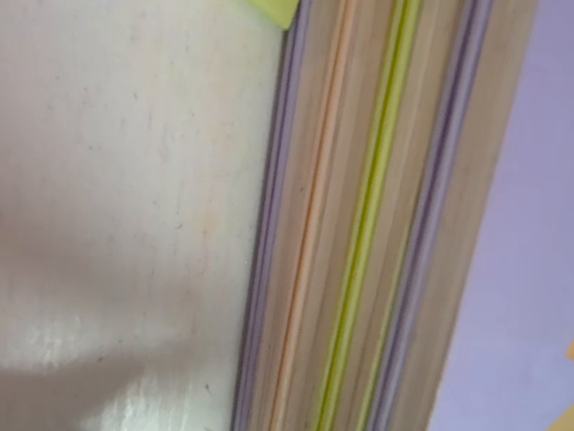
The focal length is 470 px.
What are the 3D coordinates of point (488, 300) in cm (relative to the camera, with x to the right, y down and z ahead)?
(3.8, 1.6, 9.8)

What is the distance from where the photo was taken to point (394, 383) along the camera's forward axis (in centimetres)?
10.0

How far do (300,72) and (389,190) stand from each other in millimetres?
35

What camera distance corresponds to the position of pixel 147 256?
9.8cm

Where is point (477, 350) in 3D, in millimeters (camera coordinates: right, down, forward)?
(37, 26, 100)

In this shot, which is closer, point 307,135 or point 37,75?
point 37,75

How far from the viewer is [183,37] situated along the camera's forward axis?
0.10 metres

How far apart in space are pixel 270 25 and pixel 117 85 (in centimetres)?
4.2

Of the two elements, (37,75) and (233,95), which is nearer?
(37,75)

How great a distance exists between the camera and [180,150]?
0.10 m

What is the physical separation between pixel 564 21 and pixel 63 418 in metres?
0.12

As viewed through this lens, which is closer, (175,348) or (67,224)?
(67,224)

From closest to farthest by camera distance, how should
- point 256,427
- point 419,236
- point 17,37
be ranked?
point 17,37 → point 419,236 → point 256,427

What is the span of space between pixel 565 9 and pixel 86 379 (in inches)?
4.38

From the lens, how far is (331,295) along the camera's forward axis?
0.351ft

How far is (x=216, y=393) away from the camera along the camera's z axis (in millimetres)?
119

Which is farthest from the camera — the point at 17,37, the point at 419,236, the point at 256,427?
the point at 256,427

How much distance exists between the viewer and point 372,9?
0.10 m

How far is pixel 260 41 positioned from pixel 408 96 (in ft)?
0.12

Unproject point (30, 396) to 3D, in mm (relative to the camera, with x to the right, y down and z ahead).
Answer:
(-50, 33, 84)

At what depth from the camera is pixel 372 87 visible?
103mm

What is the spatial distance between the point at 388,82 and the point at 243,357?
0.07m

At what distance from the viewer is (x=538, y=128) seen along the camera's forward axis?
0.315 feet
